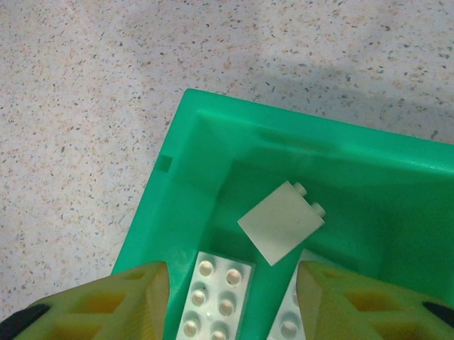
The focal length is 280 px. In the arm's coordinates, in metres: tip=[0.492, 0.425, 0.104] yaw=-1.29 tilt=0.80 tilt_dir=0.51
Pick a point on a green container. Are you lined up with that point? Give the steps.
Green container: pixel (381, 185)
Spot straight below the gripper: (261, 270)
Offset right in the image: about 0.063 m
Offset up in the image: about 0.038 m
Image right, in the arm's axes = (cos(yaw), sin(yaw)) = (cos(-1.29), sin(-1.29)) = (0.277, -0.961)
Image up, in the arm's axes = (-sin(yaw), cos(yaw)) = (0.961, 0.277)
Move = offset right * image right + offset up * image up = 0.063 * (0.277, -0.961) + 0.038 * (0.961, 0.277) = (0.054, -0.050) m
New position = tip + move = (0.492, 0.425) + (0.054, -0.050) = (0.546, 0.375) m
Distance to move = sqrt(0.054^2 + (-0.050)^2) = 0.074 m
Lined up (within 0.02 m)? 0.074 >= 0.02, so no
